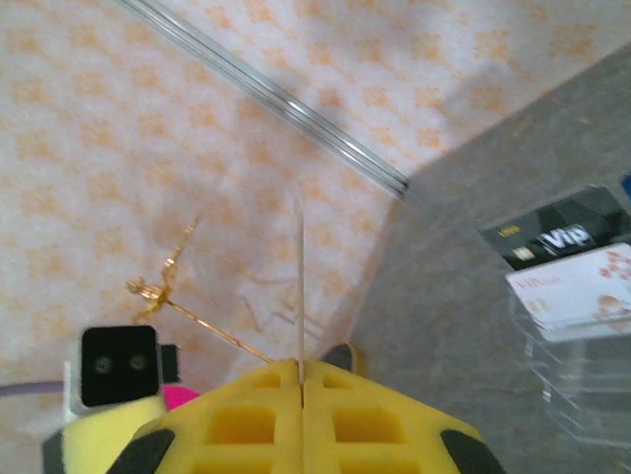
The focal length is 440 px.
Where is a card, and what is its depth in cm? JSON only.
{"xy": [579, 223], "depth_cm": 26.8}
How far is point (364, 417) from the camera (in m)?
0.07
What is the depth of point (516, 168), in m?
0.55
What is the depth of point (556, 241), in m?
0.29
